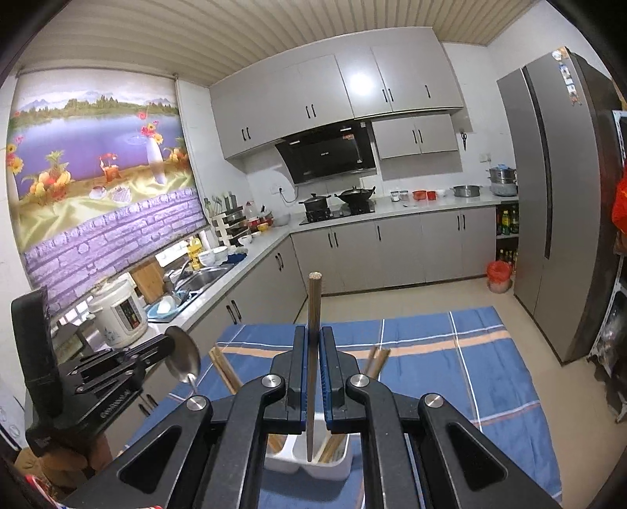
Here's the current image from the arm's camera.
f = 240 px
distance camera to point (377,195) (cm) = 238.7
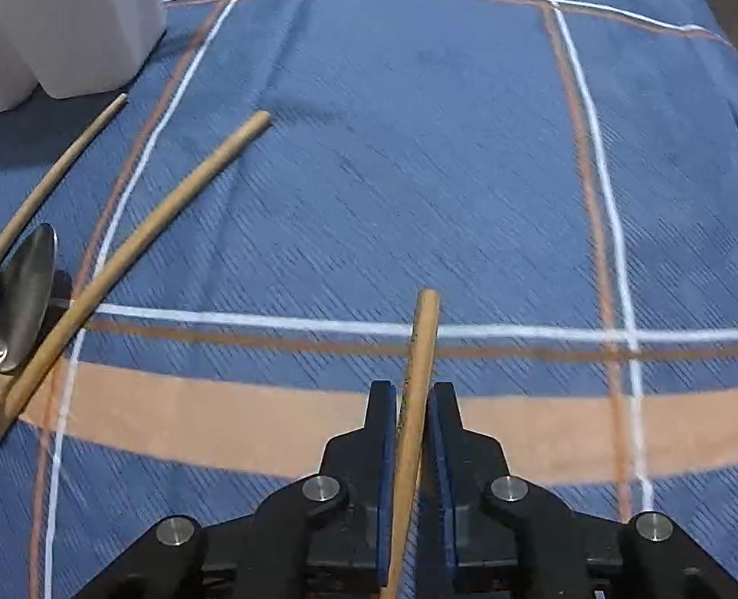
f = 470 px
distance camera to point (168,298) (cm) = 14.6
